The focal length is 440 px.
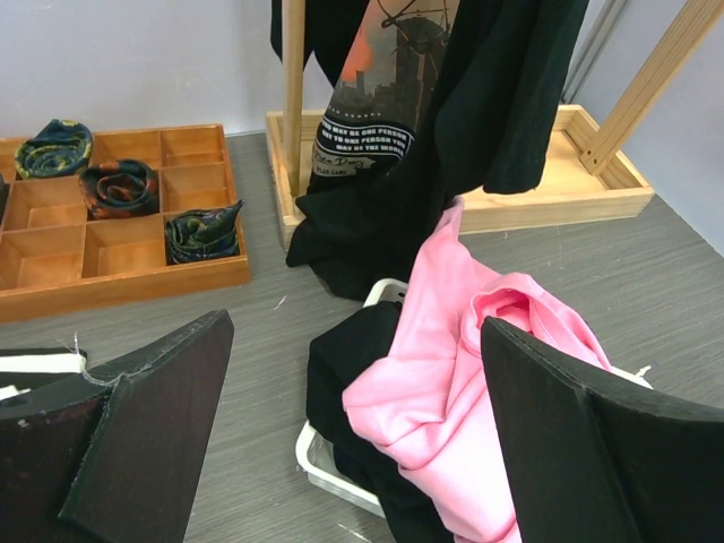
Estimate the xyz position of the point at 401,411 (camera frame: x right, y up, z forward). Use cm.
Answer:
(2.5, -8.7, 28.0)

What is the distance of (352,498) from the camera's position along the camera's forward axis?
0.383 m

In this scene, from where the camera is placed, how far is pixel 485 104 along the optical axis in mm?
309

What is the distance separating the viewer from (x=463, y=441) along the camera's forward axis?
267 mm

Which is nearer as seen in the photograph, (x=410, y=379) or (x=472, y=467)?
(x=472, y=467)

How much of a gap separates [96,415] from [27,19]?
0.651 metres

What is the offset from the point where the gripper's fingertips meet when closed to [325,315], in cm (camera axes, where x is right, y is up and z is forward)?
(-4.2, -3.2, 38.0)

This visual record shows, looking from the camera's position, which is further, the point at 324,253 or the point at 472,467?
the point at 324,253

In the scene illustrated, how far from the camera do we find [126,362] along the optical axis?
3.85 inches

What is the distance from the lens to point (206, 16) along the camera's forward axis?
0.583 meters

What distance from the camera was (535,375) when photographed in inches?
4.08

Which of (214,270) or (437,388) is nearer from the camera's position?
(437,388)

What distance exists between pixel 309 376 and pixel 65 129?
1.560 ft

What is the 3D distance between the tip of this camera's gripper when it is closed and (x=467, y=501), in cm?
16.9

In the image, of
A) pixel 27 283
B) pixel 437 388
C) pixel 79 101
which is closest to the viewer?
pixel 437 388

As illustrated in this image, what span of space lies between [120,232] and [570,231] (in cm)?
62.6

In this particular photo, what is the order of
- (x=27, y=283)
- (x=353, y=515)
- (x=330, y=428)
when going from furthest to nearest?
(x=27, y=283) > (x=353, y=515) > (x=330, y=428)

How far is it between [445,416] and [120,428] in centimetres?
23.0

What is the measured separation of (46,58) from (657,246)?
89.5 cm

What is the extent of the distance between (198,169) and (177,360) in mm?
544

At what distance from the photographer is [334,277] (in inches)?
21.59

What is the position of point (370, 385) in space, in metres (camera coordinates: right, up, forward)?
(0.006, -0.077, 0.308)

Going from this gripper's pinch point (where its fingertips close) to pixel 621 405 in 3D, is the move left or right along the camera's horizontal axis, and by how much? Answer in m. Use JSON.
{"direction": "right", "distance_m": 0.045}

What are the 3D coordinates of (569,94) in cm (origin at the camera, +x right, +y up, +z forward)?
(44.3, 38.3, 93.9)

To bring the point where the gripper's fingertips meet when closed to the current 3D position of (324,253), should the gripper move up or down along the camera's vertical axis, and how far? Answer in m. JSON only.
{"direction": "up", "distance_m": 0.042}

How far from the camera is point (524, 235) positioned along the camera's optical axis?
65.5 cm

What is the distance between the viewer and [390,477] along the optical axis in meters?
0.325
